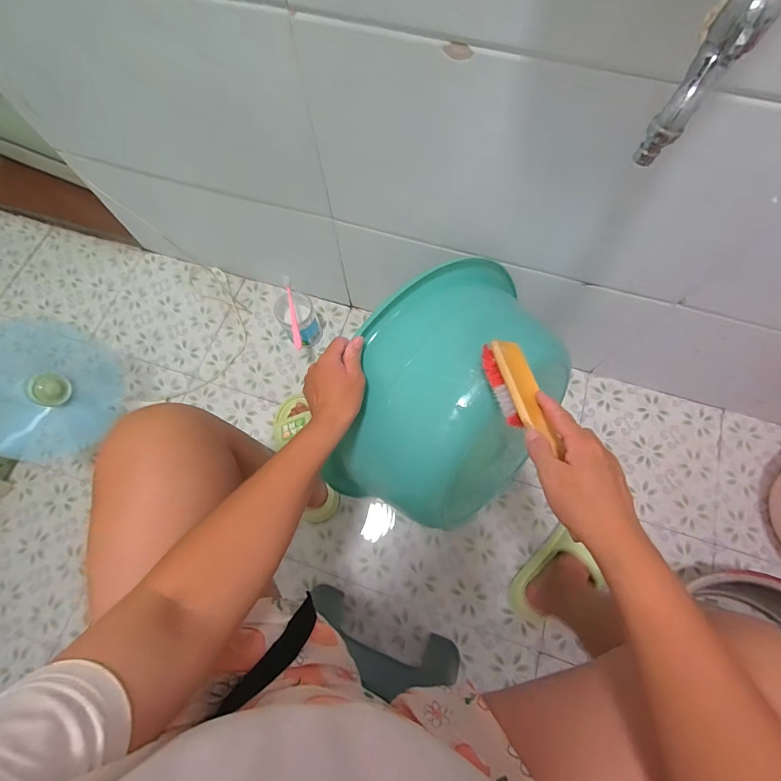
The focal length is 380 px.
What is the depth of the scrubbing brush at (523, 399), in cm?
38.6
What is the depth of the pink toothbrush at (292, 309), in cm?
82.5
